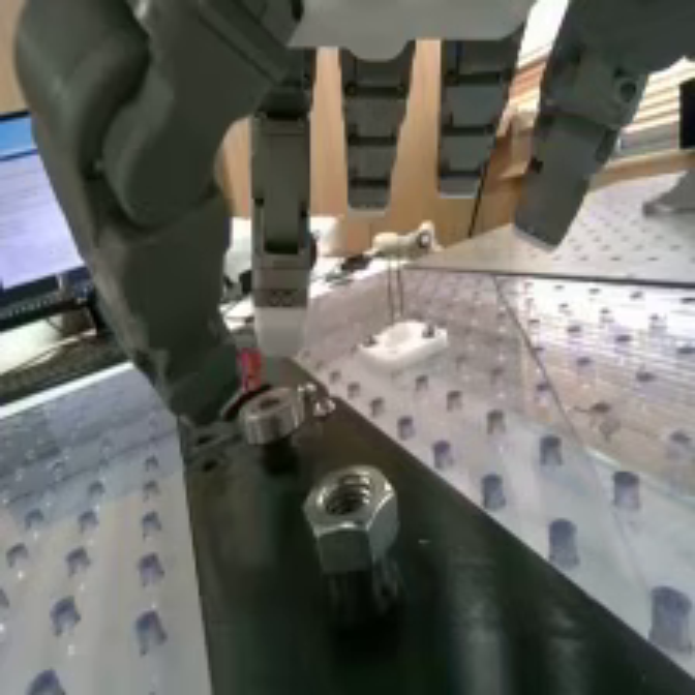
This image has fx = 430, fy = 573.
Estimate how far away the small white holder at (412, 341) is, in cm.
22.5
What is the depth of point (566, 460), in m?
0.13
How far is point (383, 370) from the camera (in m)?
0.22
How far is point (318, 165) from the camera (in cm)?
263.1
